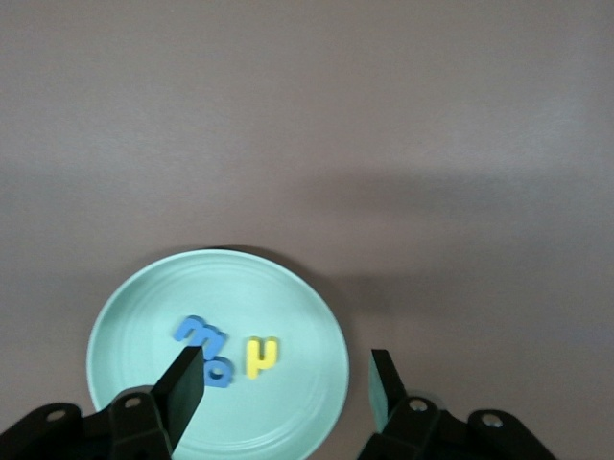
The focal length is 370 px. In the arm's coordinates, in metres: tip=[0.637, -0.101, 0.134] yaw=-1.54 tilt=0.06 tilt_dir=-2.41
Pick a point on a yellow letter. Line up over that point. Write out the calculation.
Yellow letter: pixel (256, 361)
Where the gripper would land: (290, 291)
Error right in the image ≈ -0.029 m
Error up in the image ≈ -0.057 m
Image right, in the arm's axes = (cos(yaw), sin(yaw)) = (cos(-1.54), sin(-1.54)) = (0.031, -1.000)
Image up, in the arm's axes = (-sin(yaw), cos(yaw)) = (1.000, 0.031)
Move = error right * image right + error up * image up = -0.029 * (0.031, -1.000) + (-0.057) * (1.000, 0.031) = (-0.058, 0.027) m
Goal = tip + move = (0.637, -0.101) + (-0.058, 0.027) = (0.579, -0.074) m
Length of the move = sqrt((-0.058)^2 + 0.027^2) = 0.064 m
Lined up already (within 0.02 m)? 0.064 >= 0.02, so no
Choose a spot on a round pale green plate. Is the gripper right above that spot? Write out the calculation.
Round pale green plate: pixel (273, 416)
Where the gripper would land: (290, 291)
Error right in the image ≈ -0.017 m
Error up in the image ≈ -0.111 m
Image right, in the arm's axes = (cos(yaw), sin(yaw)) = (cos(-1.54), sin(-1.54)) = (0.031, -1.000)
Image up, in the arm's axes = (-sin(yaw), cos(yaw)) = (1.000, 0.031)
Move = error right * image right + error up * image up = -0.017 * (0.031, -1.000) + (-0.111) * (1.000, 0.031) = (-0.112, 0.014) m
Goal = tip + move = (0.637, -0.101) + (-0.112, 0.014) = (0.525, -0.087) m
Length of the move = sqrt((-0.112)^2 + 0.014^2) = 0.113 m
Lined up (within 0.02 m)? 0.113 >= 0.02, so no
